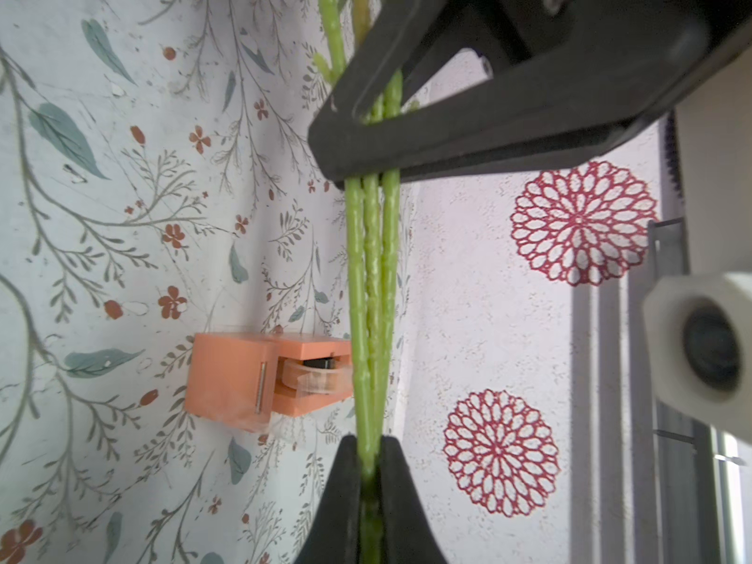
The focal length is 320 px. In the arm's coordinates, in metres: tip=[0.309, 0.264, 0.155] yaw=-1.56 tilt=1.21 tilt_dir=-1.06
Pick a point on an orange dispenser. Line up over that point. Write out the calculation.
Orange dispenser: pixel (249, 377)
Spot straight below the gripper: (102, 386)
Gap right in the picture ≈ 0.044 m
Gap up in the picture ≈ 0.000 m
Picture right, in the arm's axes = (cos(yaw), sin(yaw)) = (cos(-1.56), sin(-1.56)) = (0.011, -1.000)
Picture up, in the arm's axes = (-sin(yaw), cos(yaw)) = (1.000, 0.011)
Move = gap right · picture right + gap up · picture up = 0.044 · (0.011, -1.000) + 0.000 · (1.000, 0.011) = (0.000, -0.044) m
New position = tip + move = (0.309, 0.264) + (0.000, -0.044) = (0.309, 0.220) m
Length of the move = √(0.000² + (-0.044)²) = 0.044 m
Lined up before moving (within 0.02 m)? 0.044 ≥ 0.02, so no
